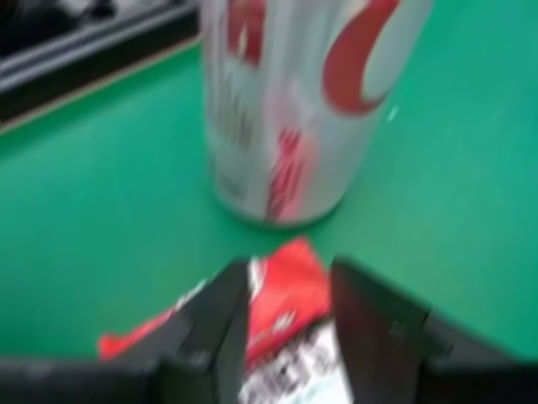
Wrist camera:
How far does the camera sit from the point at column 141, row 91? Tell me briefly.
Looks like 21.4 cm.
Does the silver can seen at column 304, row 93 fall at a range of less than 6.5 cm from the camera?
nope
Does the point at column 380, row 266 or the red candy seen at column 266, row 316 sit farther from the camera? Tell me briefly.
The point at column 380, row 266 is the farther one.
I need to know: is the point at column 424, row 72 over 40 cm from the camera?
nope
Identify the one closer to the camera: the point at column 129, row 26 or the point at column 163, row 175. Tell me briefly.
The point at column 163, row 175 is nearer.
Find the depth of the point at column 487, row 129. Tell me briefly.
22.4 cm.
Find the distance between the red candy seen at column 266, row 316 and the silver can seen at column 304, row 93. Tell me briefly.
They're about 7.5 cm apart.
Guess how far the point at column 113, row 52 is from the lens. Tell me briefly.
Its depth is about 21.3 cm.
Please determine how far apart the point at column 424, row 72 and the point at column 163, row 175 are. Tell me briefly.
About 16.4 cm apart.
